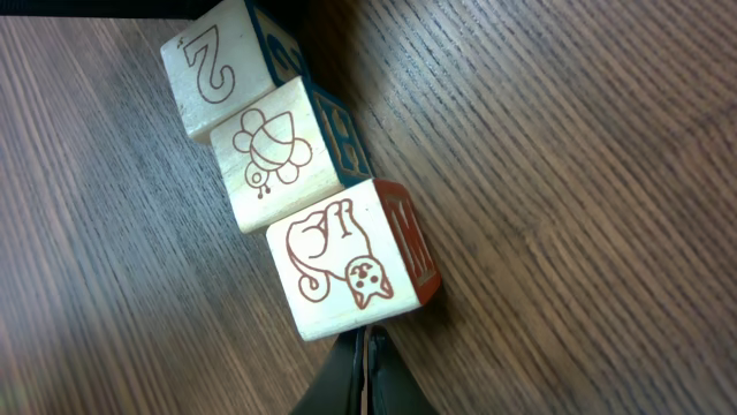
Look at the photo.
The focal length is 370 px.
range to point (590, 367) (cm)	9
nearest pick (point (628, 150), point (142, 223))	point (628, 150)
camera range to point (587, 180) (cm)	9
